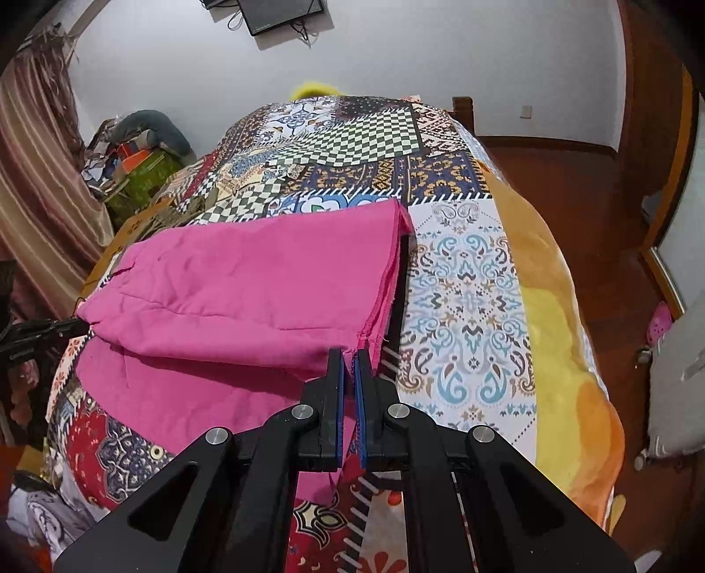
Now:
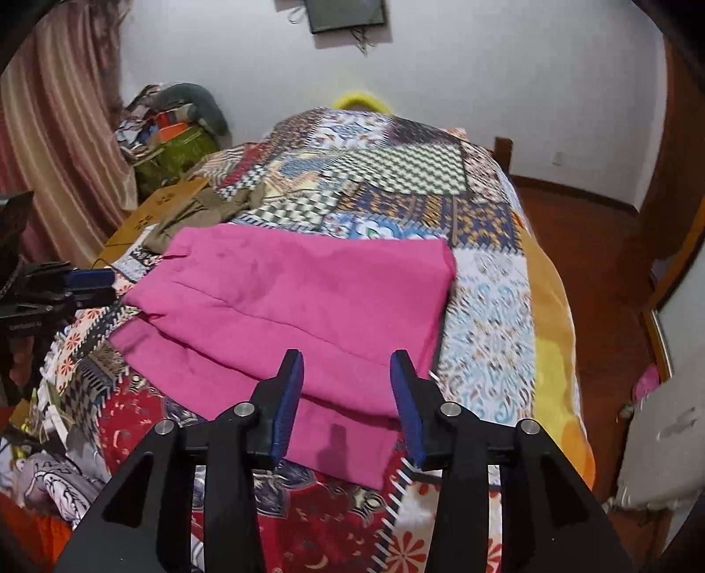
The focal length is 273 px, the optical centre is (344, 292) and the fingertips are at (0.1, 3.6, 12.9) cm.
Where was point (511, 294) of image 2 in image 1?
[483, 242]
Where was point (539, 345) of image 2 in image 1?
[527, 295]
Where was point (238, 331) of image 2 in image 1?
[169, 331]
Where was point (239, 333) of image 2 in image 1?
[170, 333]
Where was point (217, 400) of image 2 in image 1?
[146, 408]
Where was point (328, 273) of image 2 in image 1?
[266, 254]
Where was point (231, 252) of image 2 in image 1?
[170, 253]
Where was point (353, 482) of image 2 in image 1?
[296, 496]
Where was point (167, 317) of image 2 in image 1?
[103, 327]
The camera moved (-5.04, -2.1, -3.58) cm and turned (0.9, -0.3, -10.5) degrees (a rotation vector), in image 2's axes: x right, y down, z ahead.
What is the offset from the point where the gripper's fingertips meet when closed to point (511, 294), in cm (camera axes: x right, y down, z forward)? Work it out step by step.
Match in image 1: (483, 242)
Lens distortion: too large to triangulate
Depth ≈ 26.4 cm
Right of the camera ≈ 18.7 cm
Down from the camera ≈ 0.3 cm
From the fingertips = (right, down, depth) − fingertips = (18.7, 0.3, 26.4) − (0.1, 3.6, 12.9) = (18.6, -3.3, 13.5) cm
If I closed now, would that point be between the fingertips? no
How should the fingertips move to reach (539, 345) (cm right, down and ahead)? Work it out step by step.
Match in image 1: (527, 295)
Lens distortion: too large to triangulate
Depth ≈ 22.8 cm
Right of the camera ≈ 20.4 cm
Down from the camera ≈ 5.5 cm
From the fingertips = (right, down, depth) − fingertips = (20.4, 5.5, 22.8) − (0.1, 3.6, 12.9) = (20.3, 1.9, 9.9) cm
If I closed now, would that point be between the fingertips? no
